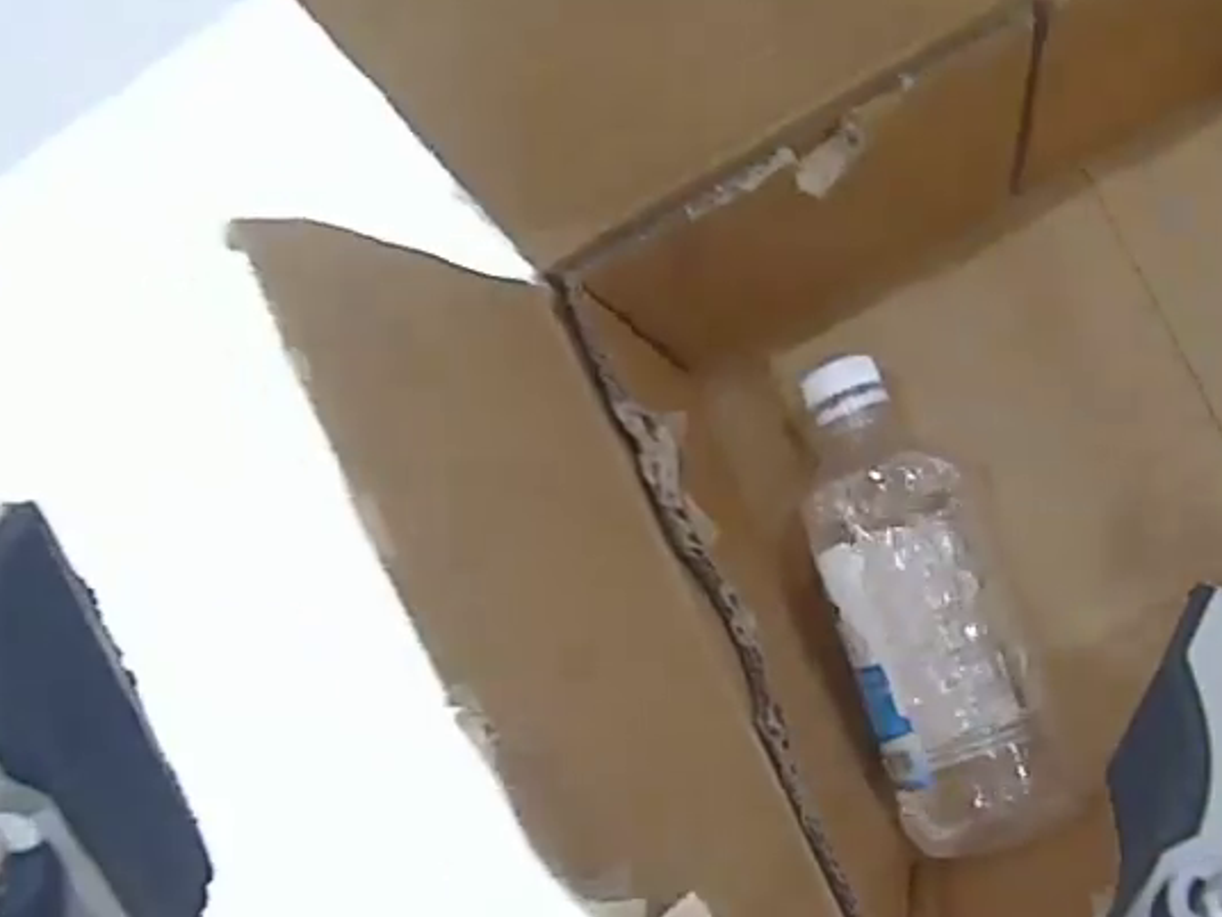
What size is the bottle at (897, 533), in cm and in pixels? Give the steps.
Physical span ≈ 18.3 cm
Opposite edges: (840, 360), (1001, 844)
Span in the image = sqrt((1001 - 840)^2 + (844 - 360)^2) = 510 px
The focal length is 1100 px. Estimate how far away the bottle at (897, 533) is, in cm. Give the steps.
Distance = focal length * physical span / span in the image = 1100 * 18.3 / 510 = 39.5 cm
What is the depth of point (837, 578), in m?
0.396
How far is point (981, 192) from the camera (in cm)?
39.8
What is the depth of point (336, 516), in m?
0.507
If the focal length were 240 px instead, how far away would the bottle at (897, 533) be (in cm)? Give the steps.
Distance = focal length * physical span / span in the image = 240 * 18.3 / 510 = 8.6 cm
